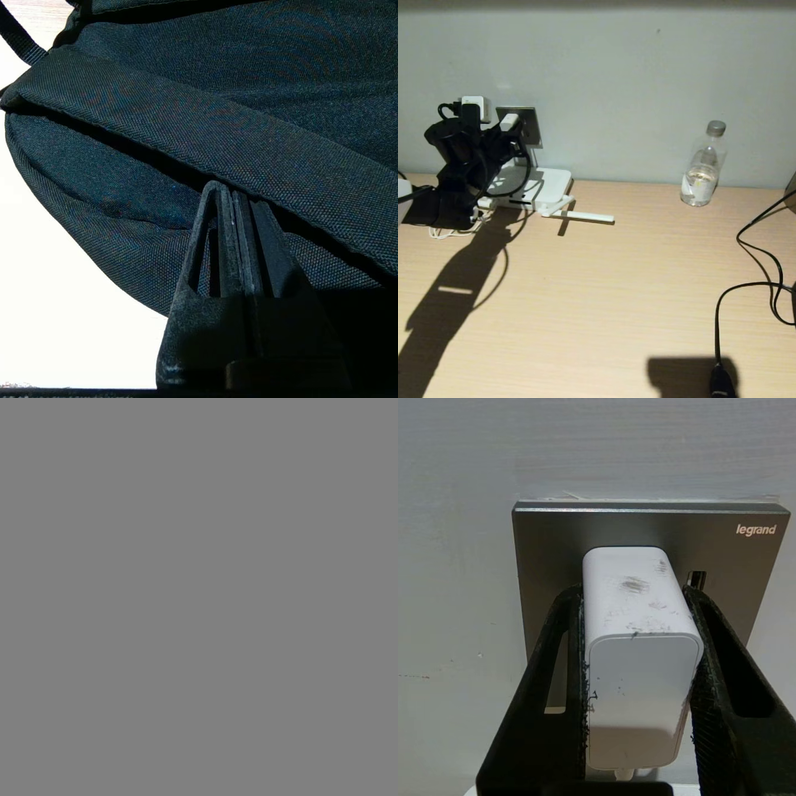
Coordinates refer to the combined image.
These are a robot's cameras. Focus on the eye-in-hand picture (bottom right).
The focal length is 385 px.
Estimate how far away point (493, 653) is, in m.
0.15
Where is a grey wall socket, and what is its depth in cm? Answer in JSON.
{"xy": [553, 540], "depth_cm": 11.8}
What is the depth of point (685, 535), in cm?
11.9
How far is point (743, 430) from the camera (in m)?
0.11
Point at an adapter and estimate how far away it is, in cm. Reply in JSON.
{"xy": [641, 659], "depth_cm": 9.7}
